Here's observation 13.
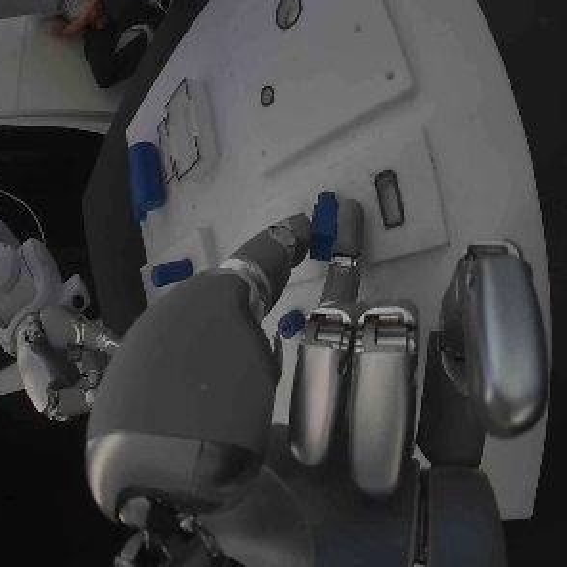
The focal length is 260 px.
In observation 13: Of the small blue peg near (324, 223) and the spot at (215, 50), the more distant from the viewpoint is the spot at (215, 50).
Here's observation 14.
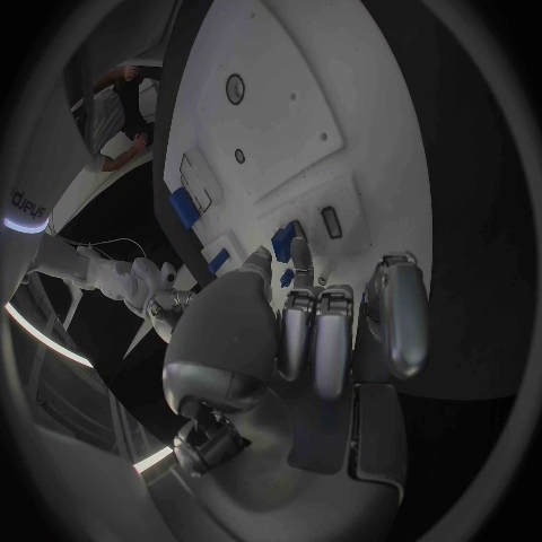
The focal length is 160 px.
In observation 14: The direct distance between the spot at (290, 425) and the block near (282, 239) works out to 0.11 m.
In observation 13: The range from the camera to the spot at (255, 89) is 0.17 m.
